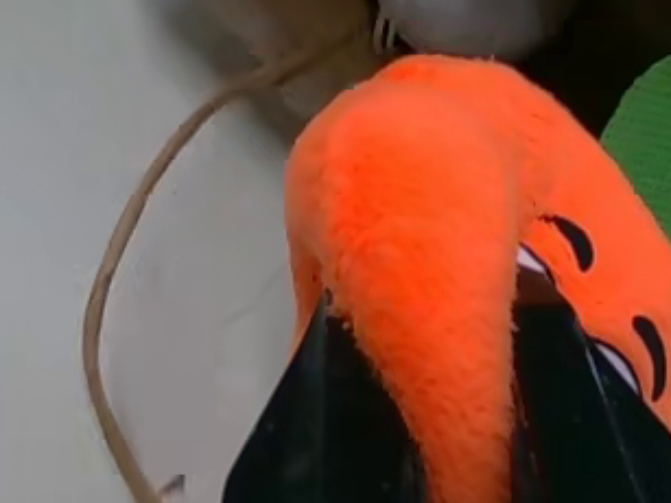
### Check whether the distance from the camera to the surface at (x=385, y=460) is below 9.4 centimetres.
yes

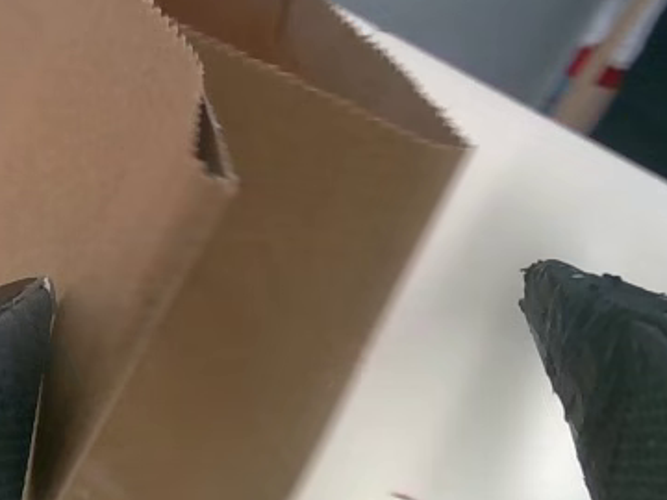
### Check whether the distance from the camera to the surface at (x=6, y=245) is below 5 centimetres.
no

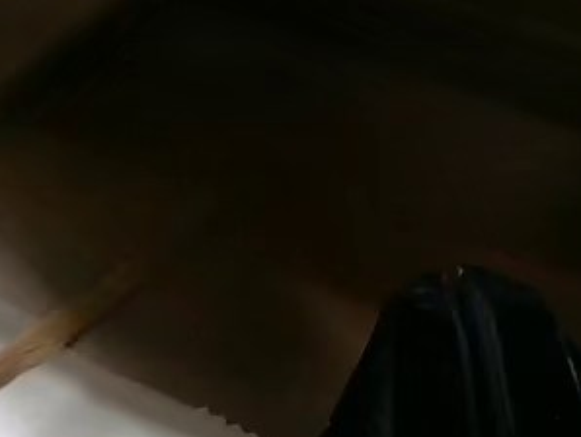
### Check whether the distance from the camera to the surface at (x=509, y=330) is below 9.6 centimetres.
yes

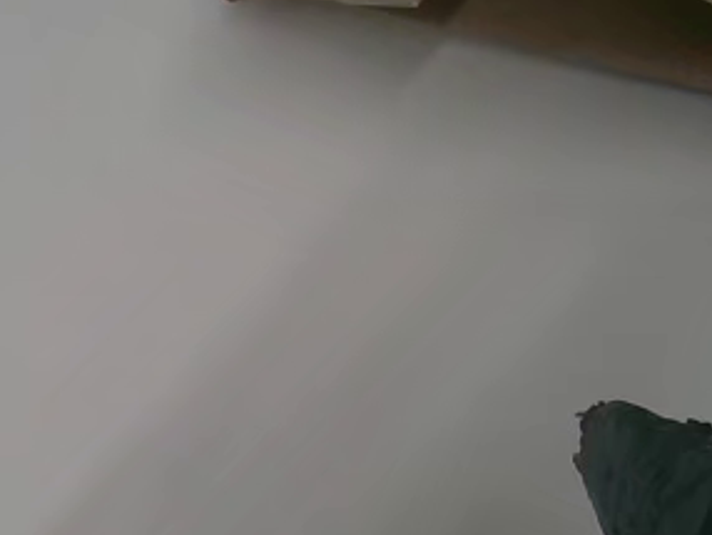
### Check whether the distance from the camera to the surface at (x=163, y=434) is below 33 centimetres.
yes

